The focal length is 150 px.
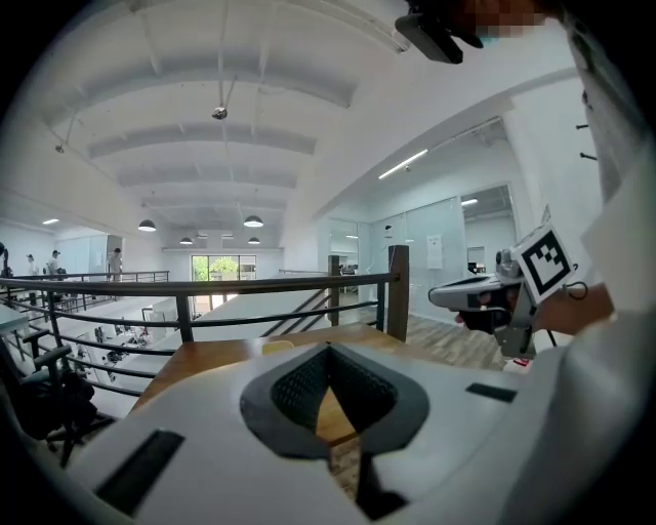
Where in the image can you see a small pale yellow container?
[278, 348]

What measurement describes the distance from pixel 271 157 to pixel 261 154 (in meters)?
0.255

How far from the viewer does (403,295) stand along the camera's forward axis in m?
1.423

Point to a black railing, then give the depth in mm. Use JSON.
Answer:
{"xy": [206, 286], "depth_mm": 715}

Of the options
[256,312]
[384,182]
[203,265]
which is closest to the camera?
[256,312]

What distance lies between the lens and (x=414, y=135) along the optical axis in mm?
1041

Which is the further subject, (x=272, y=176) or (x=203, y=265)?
(x=203, y=265)

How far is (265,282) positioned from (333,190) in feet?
6.967

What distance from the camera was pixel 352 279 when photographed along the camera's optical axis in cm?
114.4

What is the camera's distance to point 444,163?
7.399ft

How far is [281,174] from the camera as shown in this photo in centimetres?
422.8

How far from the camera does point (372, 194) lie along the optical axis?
13.953 feet

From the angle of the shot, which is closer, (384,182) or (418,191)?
(418,191)

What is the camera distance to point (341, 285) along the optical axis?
1.110 meters

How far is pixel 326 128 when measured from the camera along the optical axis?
8.817 ft

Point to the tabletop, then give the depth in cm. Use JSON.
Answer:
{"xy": [206, 360], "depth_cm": 45.8}

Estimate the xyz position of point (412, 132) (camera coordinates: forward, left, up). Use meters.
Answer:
(1.051, -0.781, 1.209)

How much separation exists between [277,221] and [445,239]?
6031 mm

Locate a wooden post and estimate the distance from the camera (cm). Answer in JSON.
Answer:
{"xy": [399, 292], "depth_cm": 142.4}

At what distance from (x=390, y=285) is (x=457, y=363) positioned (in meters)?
1.319

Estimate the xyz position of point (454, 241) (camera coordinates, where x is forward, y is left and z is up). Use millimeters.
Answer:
(2465, -2445, 447)
